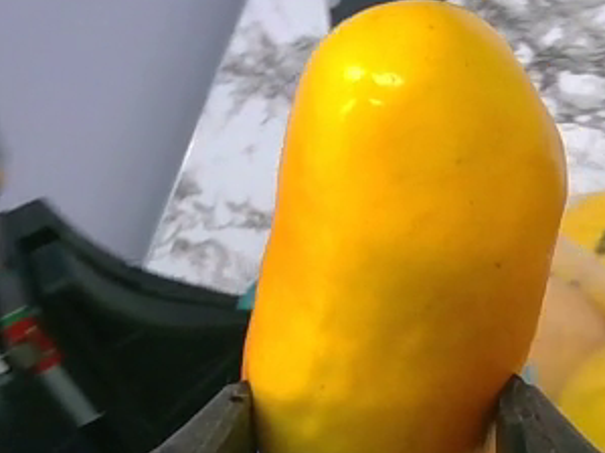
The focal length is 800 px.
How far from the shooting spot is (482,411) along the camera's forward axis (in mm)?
136

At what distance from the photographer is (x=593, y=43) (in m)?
0.490

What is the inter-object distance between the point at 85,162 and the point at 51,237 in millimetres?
521

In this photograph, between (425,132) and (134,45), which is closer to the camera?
(425,132)

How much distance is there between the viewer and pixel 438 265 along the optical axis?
0.119 meters

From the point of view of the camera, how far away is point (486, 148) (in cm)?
11.7

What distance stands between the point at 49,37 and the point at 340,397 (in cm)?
67.1

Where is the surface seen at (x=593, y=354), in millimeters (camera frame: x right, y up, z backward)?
(120, -53, -313)

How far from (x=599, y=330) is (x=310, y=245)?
24.9 centimetres

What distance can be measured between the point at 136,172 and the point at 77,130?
6.9 centimetres

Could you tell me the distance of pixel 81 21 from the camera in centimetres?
74.8

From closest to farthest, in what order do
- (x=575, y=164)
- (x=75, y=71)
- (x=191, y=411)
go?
(x=191, y=411), (x=575, y=164), (x=75, y=71)

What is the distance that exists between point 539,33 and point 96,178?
44.1 cm

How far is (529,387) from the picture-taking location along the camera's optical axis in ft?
0.429

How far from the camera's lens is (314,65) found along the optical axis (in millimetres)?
124

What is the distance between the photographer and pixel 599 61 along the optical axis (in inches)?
19.04

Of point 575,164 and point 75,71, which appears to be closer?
point 575,164

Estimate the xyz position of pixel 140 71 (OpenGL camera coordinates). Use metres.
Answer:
(-0.148, 0.143, -0.789)

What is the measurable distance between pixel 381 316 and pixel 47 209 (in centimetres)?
17.9

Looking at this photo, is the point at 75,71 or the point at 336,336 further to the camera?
the point at 75,71

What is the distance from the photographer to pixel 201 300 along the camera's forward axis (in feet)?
0.977

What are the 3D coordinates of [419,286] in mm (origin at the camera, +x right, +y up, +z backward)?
(18, -9, -120)

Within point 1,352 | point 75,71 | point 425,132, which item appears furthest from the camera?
point 75,71
